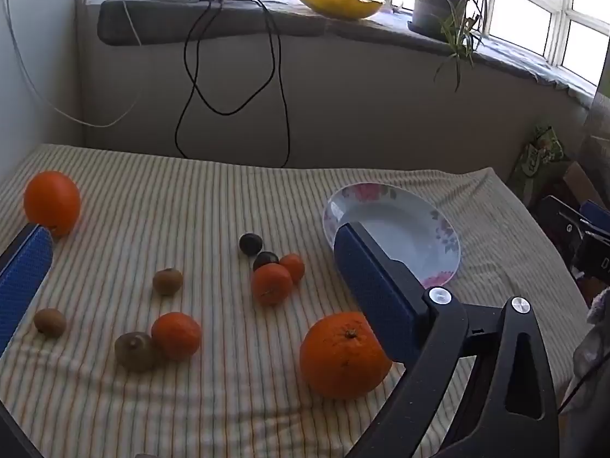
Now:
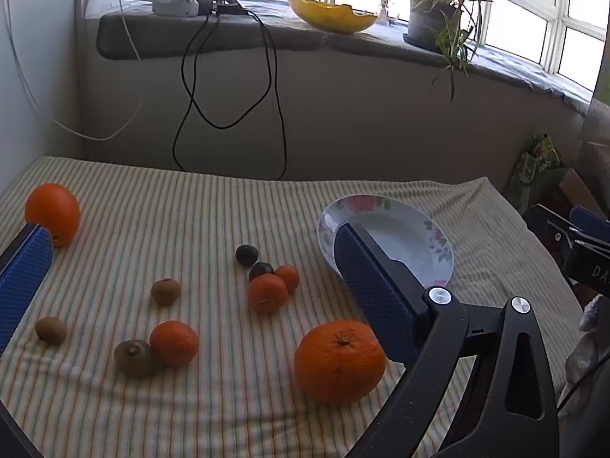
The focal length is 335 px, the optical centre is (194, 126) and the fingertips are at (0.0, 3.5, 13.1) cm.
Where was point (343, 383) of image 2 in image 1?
[349, 378]
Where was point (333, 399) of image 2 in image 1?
[338, 393]
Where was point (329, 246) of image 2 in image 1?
[335, 235]
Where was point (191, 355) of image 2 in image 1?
[194, 348]
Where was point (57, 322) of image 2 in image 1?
[56, 313]
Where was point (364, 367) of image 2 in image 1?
[371, 360]
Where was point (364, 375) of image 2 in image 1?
[371, 369]
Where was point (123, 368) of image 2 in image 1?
[123, 362]
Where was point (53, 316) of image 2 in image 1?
[52, 307]
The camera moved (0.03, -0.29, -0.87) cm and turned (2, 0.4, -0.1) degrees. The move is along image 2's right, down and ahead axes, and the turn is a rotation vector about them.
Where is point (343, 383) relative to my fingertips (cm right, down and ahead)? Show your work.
Match in image 1: (349, 378)
Lens distortion: too large to triangulate
Depth ≈ 15.7 cm
Right of the camera ≈ 9.9 cm
Down from the camera ≈ 17.2 cm
From the fingertips = (right, down, depth) - fingertips = (9.9, 17.2, 15.7) - (0.0, 3.5, 13.1) = (9.9, 13.7, 2.6) cm
Between the fingers? no
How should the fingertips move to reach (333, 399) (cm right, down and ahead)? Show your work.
Match in image 1: (338, 393)
Lens distortion: too large to triangulate
Depth ≈ 15.8 cm
Right of the camera ≈ 9.6 cm
Down from the camera ≈ 18.8 cm
From the fingertips = (right, down, depth) - fingertips = (9.6, 18.8, 15.8) - (0.0, 3.5, 13.1) = (9.6, 15.3, 2.7) cm
Between the fingers? no
